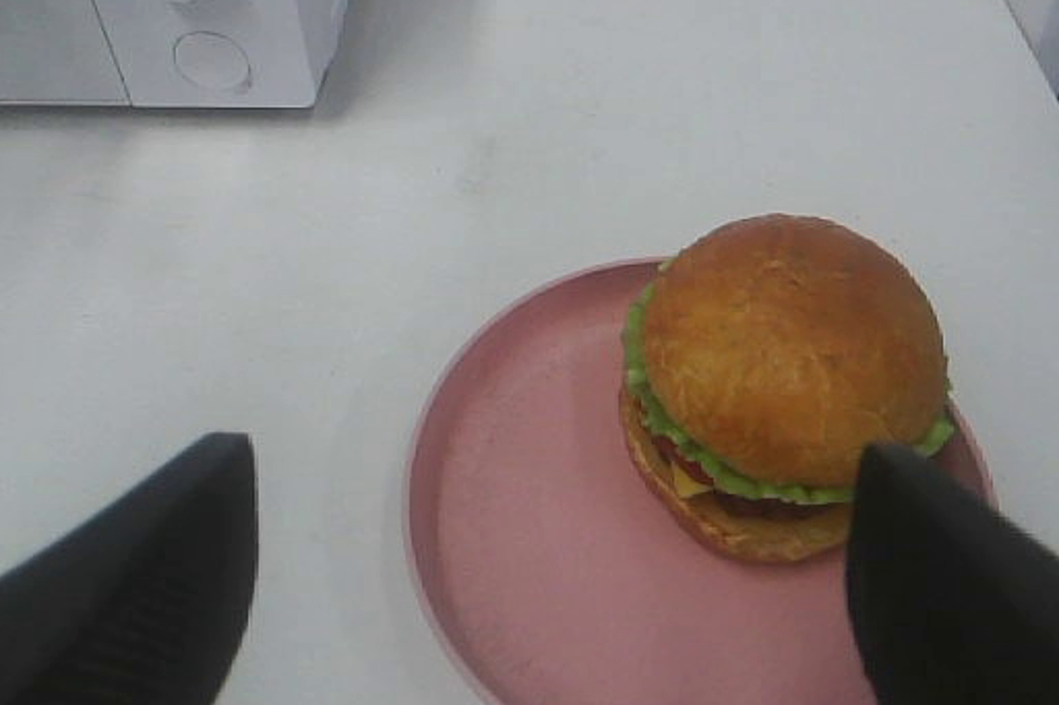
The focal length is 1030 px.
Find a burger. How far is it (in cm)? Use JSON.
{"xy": [780, 342], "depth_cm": 32.2}
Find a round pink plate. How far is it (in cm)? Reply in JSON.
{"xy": [642, 652], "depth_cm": 34.5}
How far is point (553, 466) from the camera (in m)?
0.391
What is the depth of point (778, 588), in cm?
36.0
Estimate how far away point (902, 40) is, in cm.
58.1
